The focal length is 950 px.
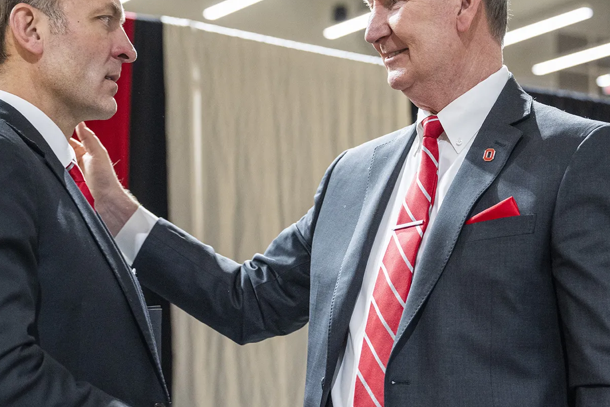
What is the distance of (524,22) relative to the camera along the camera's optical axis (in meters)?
13.0

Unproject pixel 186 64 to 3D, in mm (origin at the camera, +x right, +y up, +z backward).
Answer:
(-467, 546, -3731)

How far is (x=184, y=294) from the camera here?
2261mm

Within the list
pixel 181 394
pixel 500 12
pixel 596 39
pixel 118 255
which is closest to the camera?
pixel 118 255

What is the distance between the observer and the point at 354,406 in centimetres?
181

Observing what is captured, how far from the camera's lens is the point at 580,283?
1650 millimetres

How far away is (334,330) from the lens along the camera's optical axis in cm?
190

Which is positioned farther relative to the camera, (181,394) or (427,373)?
(181,394)

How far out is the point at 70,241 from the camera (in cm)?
154

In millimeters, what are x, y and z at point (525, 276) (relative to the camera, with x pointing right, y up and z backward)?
(393, -130, -1715)

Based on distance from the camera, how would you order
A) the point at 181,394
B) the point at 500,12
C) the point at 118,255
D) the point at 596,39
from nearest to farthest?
the point at 118,255, the point at 500,12, the point at 181,394, the point at 596,39

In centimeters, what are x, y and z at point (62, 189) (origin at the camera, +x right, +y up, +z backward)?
(-41, 2, -160)

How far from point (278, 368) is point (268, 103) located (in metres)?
1.09

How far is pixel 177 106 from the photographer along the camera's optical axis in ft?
12.2

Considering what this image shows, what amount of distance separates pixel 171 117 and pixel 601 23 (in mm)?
11361

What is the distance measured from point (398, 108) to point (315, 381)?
251 centimetres

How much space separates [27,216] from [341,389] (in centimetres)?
75

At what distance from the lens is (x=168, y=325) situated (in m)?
3.63

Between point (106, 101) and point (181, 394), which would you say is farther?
point (181, 394)

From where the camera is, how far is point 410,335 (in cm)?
174

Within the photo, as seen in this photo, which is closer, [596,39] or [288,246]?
[288,246]

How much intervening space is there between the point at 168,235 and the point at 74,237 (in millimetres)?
723

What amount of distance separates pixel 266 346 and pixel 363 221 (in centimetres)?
195
